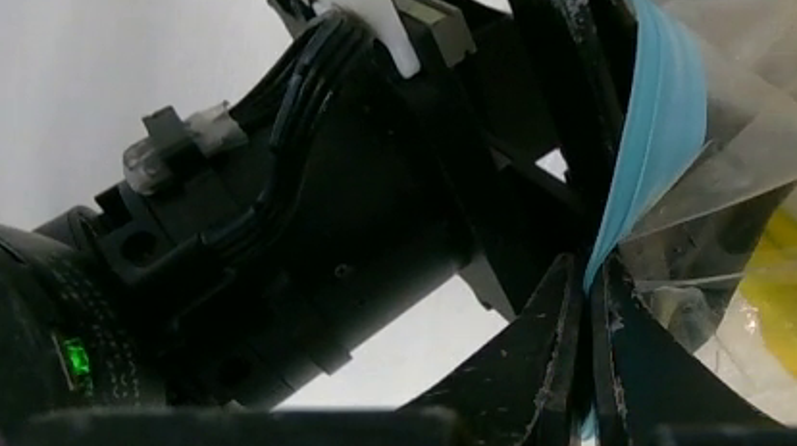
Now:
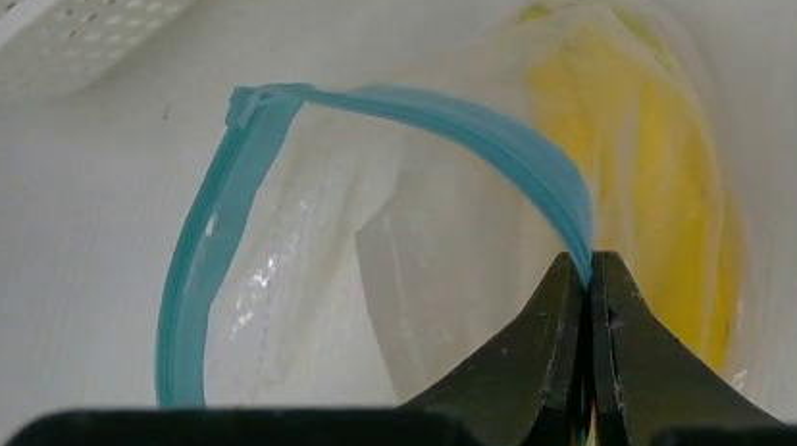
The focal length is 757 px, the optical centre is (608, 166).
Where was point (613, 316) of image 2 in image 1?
on the gripper
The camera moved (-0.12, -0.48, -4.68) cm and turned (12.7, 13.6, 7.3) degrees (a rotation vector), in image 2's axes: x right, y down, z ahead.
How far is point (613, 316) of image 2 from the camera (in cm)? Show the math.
Same point in image 1: it moves with the camera, so can't triangulate
Depth ≈ 10.8 cm
